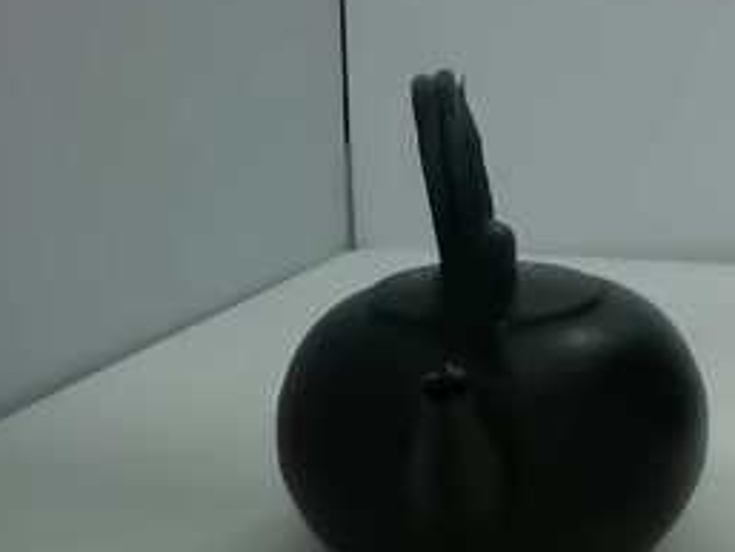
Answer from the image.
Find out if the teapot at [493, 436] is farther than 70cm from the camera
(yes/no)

No

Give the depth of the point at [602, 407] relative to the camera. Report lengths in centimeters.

It's roughly 51.5cm from the lens.

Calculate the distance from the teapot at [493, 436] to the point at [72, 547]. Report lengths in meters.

I'd say 0.181m.

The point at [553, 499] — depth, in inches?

About 20.0in from the camera.

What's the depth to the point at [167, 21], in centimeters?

Approximately 83.5cm.

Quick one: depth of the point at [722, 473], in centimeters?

It's roughly 63.8cm from the lens.

